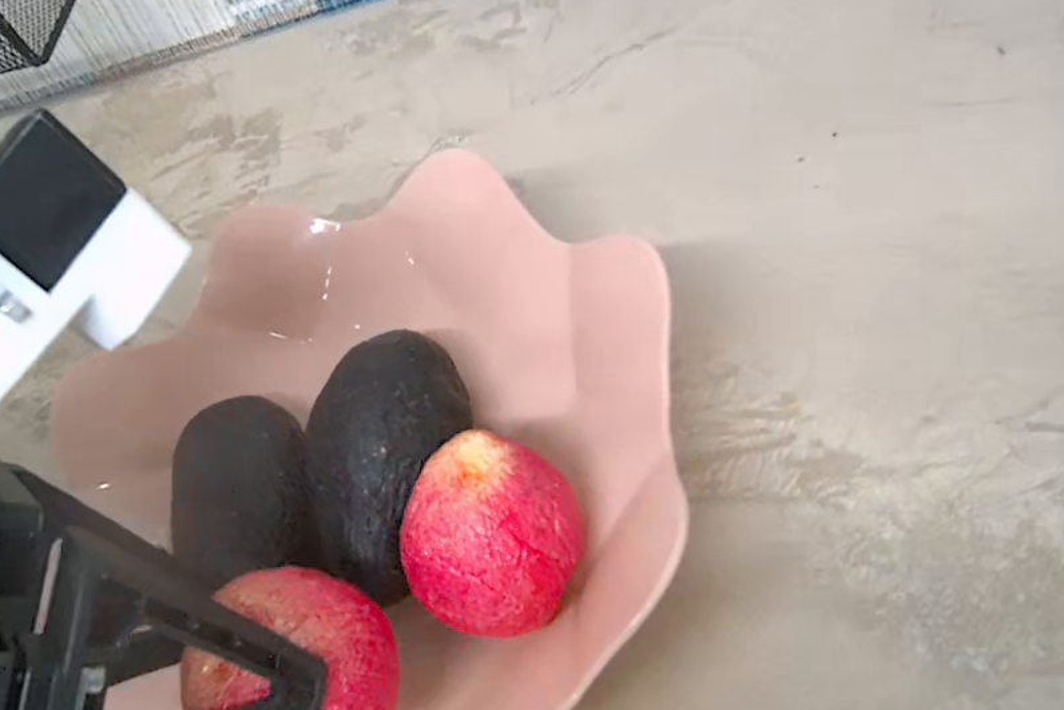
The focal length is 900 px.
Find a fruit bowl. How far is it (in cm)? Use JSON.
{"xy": [552, 322], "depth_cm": 32.1}
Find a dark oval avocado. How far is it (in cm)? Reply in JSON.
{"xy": [392, 405], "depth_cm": 29.8}
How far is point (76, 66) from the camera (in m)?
0.689
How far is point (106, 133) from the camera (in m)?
0.619
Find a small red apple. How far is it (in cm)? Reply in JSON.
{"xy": [489, 534], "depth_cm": 25.1}
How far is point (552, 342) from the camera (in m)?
0.321
